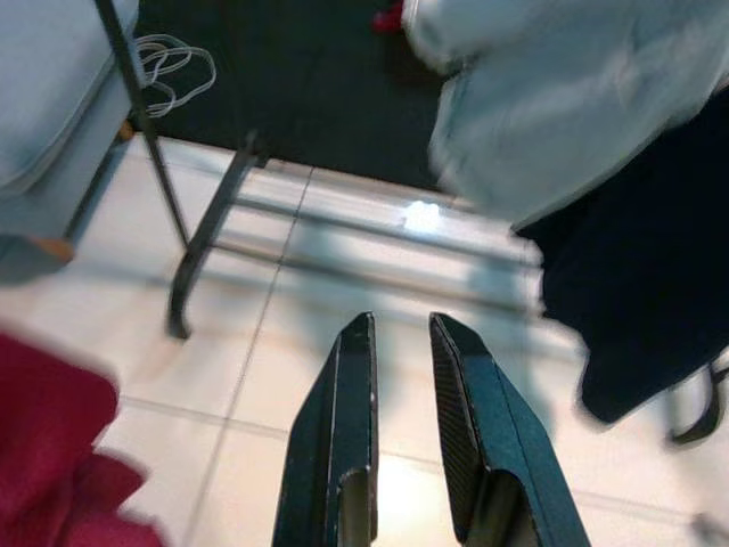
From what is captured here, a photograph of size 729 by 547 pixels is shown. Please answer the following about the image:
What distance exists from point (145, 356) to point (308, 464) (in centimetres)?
85.7

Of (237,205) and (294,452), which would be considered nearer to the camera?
(294,452)

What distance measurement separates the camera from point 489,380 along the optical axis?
3.20 inches

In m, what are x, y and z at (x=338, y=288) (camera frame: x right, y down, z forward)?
(-0.053, 0.047, 0.935)

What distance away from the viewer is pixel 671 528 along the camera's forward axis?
0.777m

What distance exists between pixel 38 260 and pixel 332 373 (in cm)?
101.9

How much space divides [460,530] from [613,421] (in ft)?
2.001

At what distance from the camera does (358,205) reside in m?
1.054

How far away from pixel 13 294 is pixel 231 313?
0.402 meters

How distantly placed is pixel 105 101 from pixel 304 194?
42.4cm

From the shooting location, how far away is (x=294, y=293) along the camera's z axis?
91.8 cm

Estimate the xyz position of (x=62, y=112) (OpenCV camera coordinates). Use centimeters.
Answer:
(-46.5, -23.5, 69.7)

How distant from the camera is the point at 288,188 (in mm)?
1054

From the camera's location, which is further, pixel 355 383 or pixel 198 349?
pixel 198 349

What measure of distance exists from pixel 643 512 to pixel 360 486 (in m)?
0.950

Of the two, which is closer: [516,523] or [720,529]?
[516,523]

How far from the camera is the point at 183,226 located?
74.0 cm

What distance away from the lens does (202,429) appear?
0.774 meters

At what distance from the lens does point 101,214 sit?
0.955 metres

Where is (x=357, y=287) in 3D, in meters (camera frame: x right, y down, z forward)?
(-0.016, 0.045, 0.940)

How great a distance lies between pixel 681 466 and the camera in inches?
32.80
